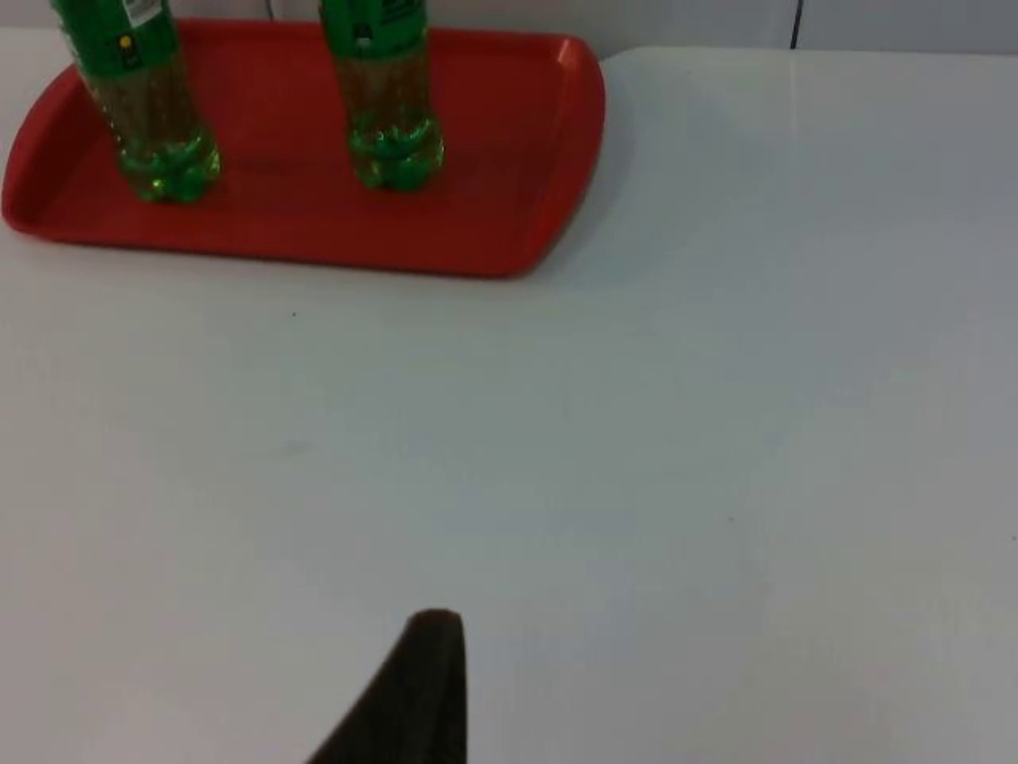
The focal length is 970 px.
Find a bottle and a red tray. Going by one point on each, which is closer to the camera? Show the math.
Bottle: at (124, 43), depth ≈ 54.8 cm
Red tray: at (517, 96), depth ≈ 69.0 cm
Comparison: 54.8 < 69.0
Closer: bottle
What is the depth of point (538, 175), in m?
0.63
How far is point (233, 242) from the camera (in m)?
0.60
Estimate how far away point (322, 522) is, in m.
0.47
